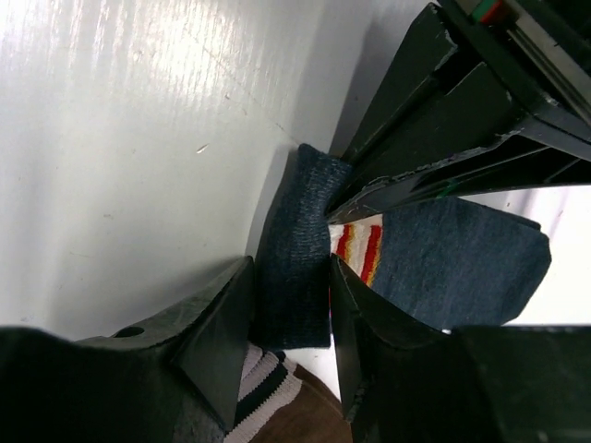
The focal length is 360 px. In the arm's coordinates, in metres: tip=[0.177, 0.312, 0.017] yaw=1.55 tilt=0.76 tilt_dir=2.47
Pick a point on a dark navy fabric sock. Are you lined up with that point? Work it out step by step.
Dark navy fabric sock: at (294, 249)
Where the gripper would land, going straight down: (290, 264)
Error right in the image ≈ 0.000 m
Error up in the image ≈ 0.008 m
Image right, in the arm's axes = (cos(yaw), sin(yaw)) = (cos(1.55), sin(1.55)) = (0.021, 1.000)
Image up, in the arm's axes = (-sin(yaw), cos(yaw)) = (-1.000, 0.021)
Move = error right · image right + error up · image up = 0.000 · (0.021, 1.000) + 0.008 · (-1.000, 0.021) = (-0.008, 0.000) m
Goal = tip + move = (0.177, 0.312) + (-0.008, 0.000) = (0.169, 0.312) m
Length of the move = √((-0.008)² + 0.000²) = 0.008 m
Lined up (within 0.02 m)? 0.008 < 0.02, so yes
